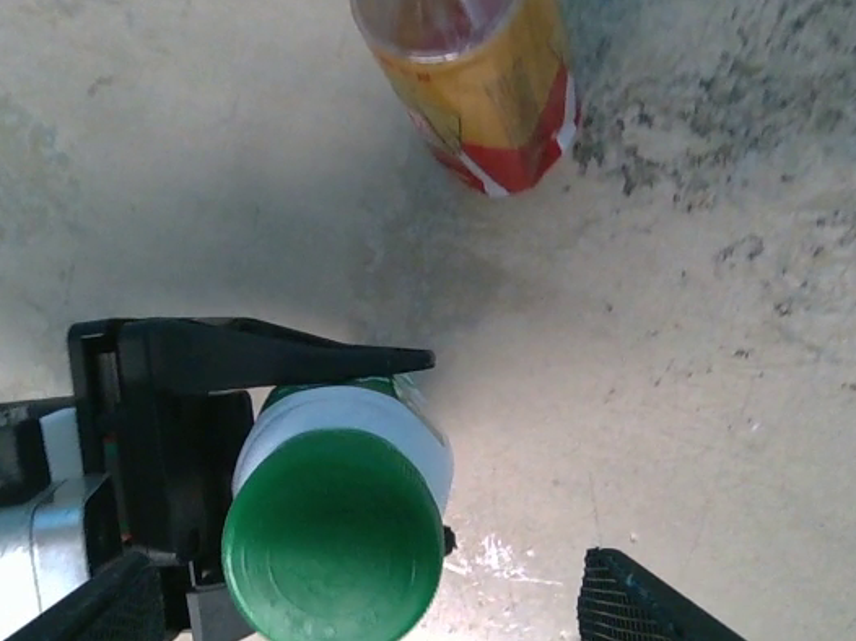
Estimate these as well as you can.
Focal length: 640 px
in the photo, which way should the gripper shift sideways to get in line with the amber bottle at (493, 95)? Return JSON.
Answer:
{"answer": "right"}
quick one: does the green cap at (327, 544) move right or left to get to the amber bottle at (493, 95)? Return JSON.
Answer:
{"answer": "right"}
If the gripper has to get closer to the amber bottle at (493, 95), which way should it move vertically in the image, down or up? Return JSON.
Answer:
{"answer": "up"}
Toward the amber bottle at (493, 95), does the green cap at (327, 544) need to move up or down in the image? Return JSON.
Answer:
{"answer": "up"}
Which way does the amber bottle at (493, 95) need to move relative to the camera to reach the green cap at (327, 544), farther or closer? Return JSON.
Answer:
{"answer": "closer"}
